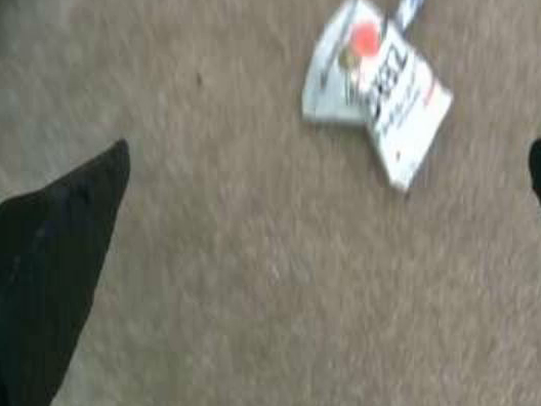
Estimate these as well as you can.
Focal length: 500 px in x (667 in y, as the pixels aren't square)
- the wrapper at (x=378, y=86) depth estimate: 27.1 centimetres
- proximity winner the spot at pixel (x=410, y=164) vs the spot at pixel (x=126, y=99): the spot at pixel (x=410, y=164)
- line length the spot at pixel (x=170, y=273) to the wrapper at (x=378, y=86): 14.6 centimetres
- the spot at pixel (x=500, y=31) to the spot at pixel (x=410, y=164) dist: 7.9 centimetres
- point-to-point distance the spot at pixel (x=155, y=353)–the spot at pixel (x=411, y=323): 14.6 centimetres
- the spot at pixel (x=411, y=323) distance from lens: 26.7 centimetres
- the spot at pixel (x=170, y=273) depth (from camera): 29.9 centimetres
